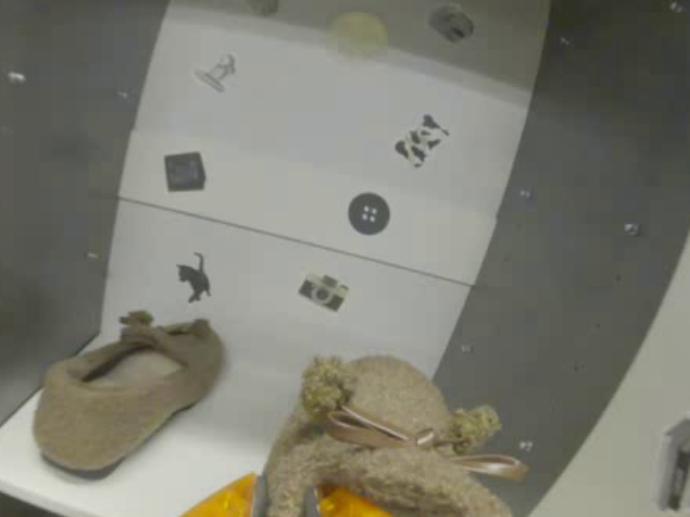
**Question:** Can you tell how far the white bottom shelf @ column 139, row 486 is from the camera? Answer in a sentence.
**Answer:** The white bottom shelf @ column 139, row 486 lies at roughly 11.7 inches from the camera.

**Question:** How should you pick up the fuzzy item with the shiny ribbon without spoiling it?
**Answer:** Grip the soft body gently, avoiding the bow.

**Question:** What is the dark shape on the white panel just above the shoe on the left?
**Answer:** It is a picture of a black cat with its tail raised.

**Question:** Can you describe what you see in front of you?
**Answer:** I see a white panel decorated with small pictures, including a cow, a camera and a button, with dark grey surfaces on either side. A brown slipper-like shoe sits on a white surface at the lower left. Near my orange-edged gripper at the bottom is a fuzzy brown item with a satin ribbon and tufts.

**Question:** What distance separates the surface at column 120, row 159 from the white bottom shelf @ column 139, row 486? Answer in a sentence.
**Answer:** A string stretched from the surface at column 120, row 159 to the white bottom shelf @ column 139, row 486 would measure 12.7 inches.

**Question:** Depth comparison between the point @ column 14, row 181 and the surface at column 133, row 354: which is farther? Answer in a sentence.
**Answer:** As for the point @ column 14, row 181 and the surface at column 133, row 354, the farther away is the surface at column 133, row 354.

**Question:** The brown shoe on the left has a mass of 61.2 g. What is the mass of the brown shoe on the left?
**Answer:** The brown shoe on the left has a mass of 61.2 g.

